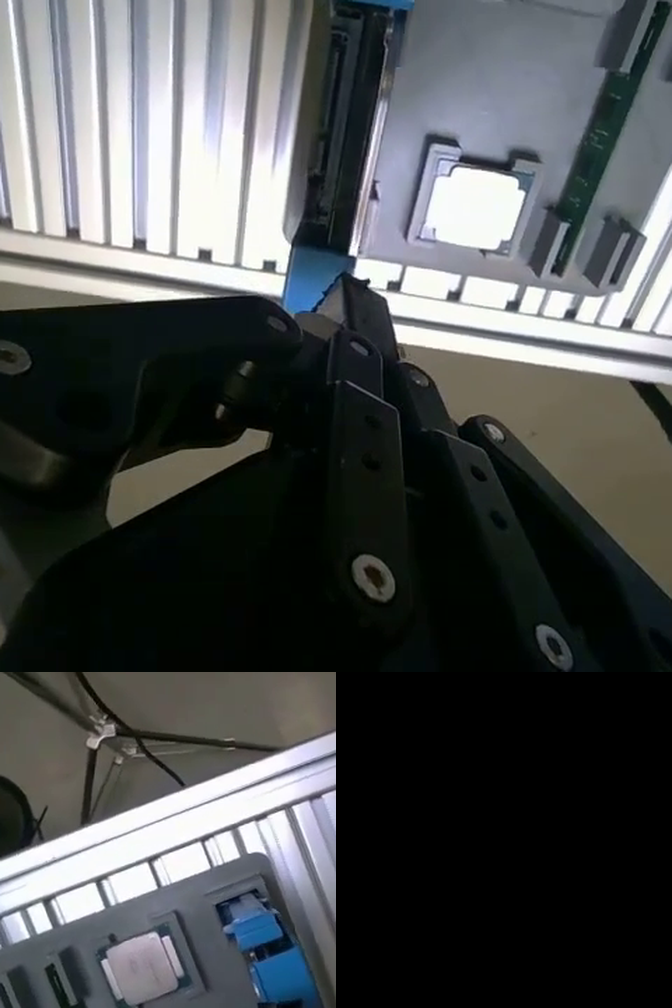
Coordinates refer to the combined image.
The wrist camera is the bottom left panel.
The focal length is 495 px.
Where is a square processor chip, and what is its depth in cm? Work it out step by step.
Location: (139, 966)
Edges: (109, 982), (178, 953)
Size in pixels = √((178 − 109)² + (982 − 953)²) = 75 px
True size ≈ 5.0 cm
Distance = focal length × true size ÷ size in pixels = 495 × 5.0 ÷ 75 = 33.0 cm
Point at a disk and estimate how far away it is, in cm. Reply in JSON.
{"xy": [273, 964], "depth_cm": 18.6}
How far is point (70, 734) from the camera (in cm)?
112.8
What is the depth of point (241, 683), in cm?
113.4
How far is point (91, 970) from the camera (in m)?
0.330
